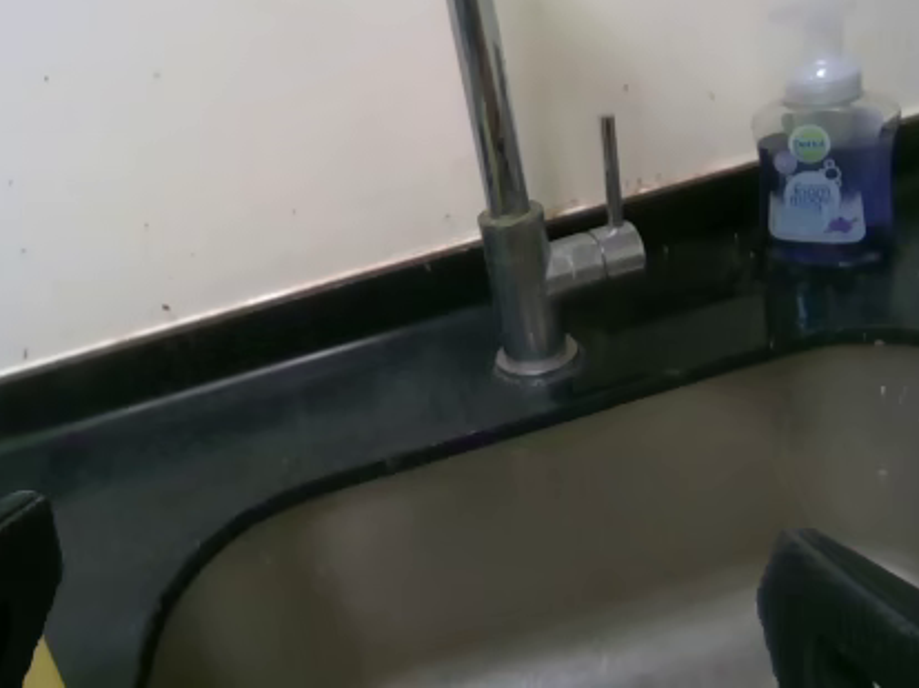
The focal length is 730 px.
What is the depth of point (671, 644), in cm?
40.2
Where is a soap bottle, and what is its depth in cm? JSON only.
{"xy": [824, 132], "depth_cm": 46.8}
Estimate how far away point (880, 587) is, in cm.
7.8
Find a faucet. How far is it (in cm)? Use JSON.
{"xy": [538, 269], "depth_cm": 42.1}
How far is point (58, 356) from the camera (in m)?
0.51
